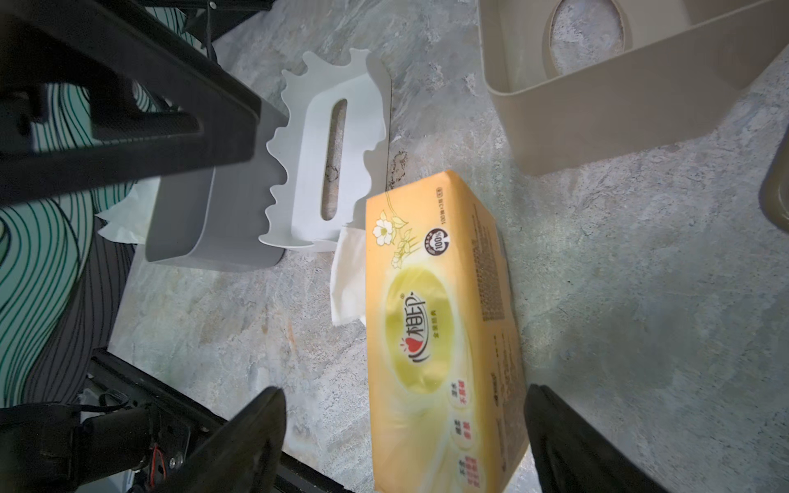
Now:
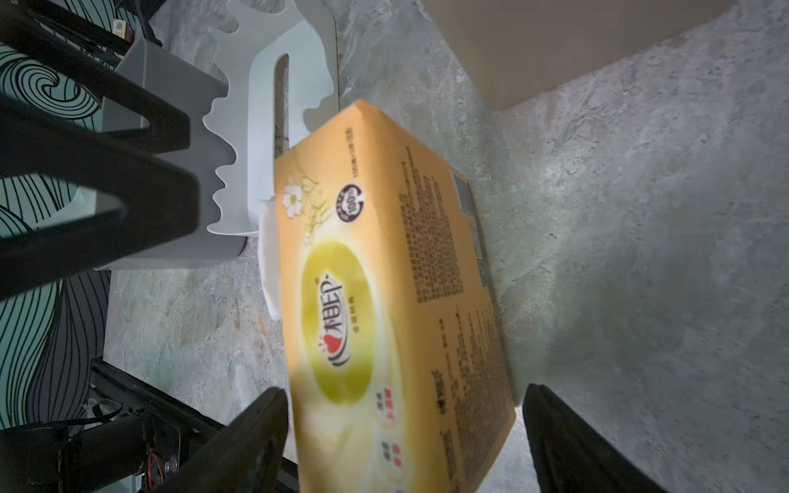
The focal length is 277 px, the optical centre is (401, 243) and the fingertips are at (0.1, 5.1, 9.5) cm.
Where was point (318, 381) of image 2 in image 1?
[398, 372]
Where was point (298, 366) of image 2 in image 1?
[379, 360]
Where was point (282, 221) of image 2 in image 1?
[372, 247]
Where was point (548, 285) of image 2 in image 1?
[564, 323]
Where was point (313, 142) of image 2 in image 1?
[407, 192]
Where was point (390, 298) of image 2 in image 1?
[466, 315]
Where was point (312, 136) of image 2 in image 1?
[407, 188]
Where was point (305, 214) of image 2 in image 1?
[395, 244]
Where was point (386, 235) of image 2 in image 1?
[465, 269]
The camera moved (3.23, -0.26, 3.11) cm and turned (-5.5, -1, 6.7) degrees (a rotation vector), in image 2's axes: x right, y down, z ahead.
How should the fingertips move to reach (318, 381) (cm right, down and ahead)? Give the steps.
In image 1: (398, 372)
Lens distortion: small
Corrected for the turn = (398, 372) rotated by (5.5, 1, -6.7) degrees = (416, 340)
Shift in x = 416 - 318 = 98 px
Pixels from centre = 416 - 401 = 15 px
Depth = (focal length * move right - pixels from centre * move ahead) / shift = (277 * 3.23 - 15 * 3.11) / 98 = (894.71 - 46.65) / 98 = 848.06 / 98 = 8.7 cm
Right of the camera: about -2.6 cm
Down from the camera: about 4.0 cm
From the fingertips = (right, down, depth) - fingertips = (-2.6, 4.0, 8.7) - (0.1, 5.1, 9.5) = (-2.7, -1.1, -0.8) cm
Is that point where the fingertips would close? maybe
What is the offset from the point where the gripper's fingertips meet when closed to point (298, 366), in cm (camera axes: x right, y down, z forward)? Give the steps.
In image 1: (379, 360)
Lens distortion: small
Corrected for the turn = (379, 360) rotated by (5.5, 1, -6.7) degrees = (396, 331)
Shift in x = 396 - 298 = 98 px
Pixels from centre = 396 - 401 = -5 px
Depth = (focal length * move right - pixels from centre * move ahead) / shift = (277 * 3.23 - (-5) * 3.11) / 98 = (894.71 - (-15.55)) / 98 = 910.26 / 98 = 9.3 cm
Right of the camera: about -3.5 cm
Down from the camera: about 3.8 cm
From the fingertips = (right, down, depth) - fingertips = (-3.5, 3.8, 9.3) - (0.1, 5.1, 9.5) = (-3.6, -1.3, -0.2) cm
Is that point where the fingertips would close? maybe
